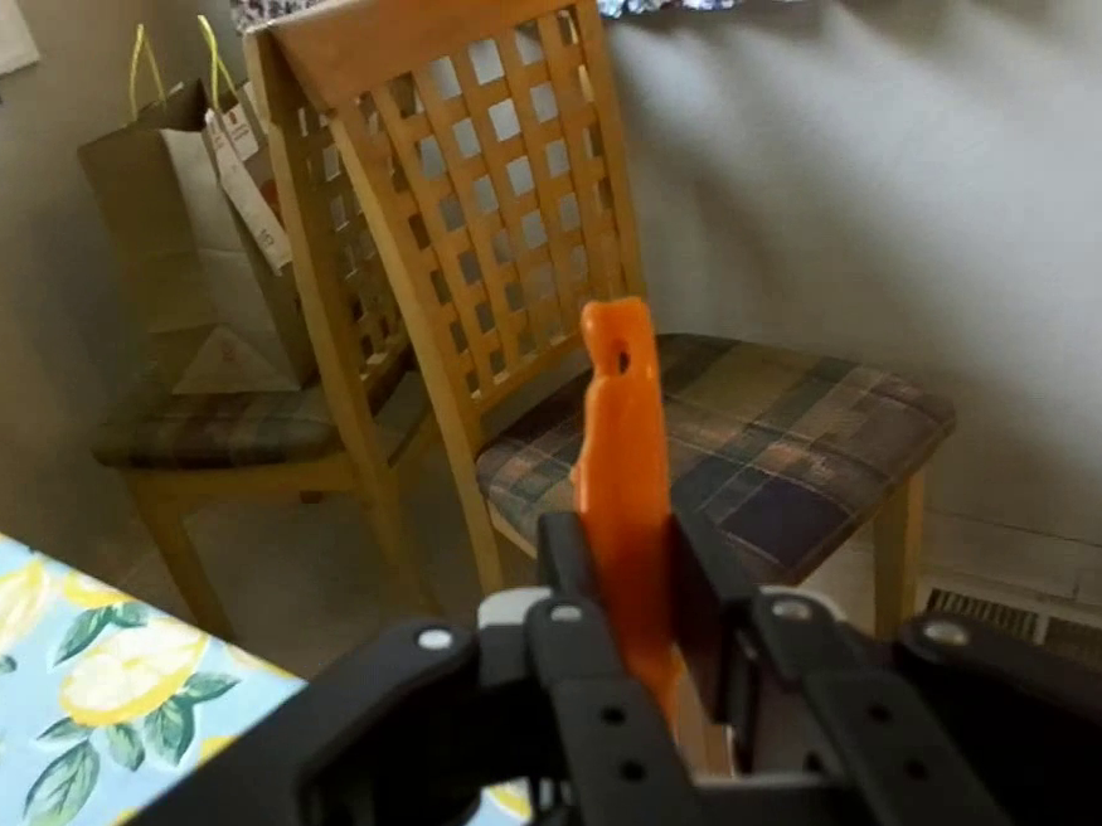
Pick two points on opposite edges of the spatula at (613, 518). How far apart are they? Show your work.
Actual span ≈ 1.5 cm
Opposite edges: (581, 520), (669, 515)
Span in pixels = √((669 - 581)² + (520 - 515)²) = 88 px
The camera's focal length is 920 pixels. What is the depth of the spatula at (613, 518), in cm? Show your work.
Distance from the camera = focal length · actual span / span in pixels = 920 · 1.5 / 88 = 15.7 cm
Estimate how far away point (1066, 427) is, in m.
1.20
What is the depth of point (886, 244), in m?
1.19
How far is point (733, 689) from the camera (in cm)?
13.1
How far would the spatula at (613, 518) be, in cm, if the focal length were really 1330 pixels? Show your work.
Distance from the camera = focal length · actual span / span in pixels = 1330 · 1.5 / 88 = 22.7 cm
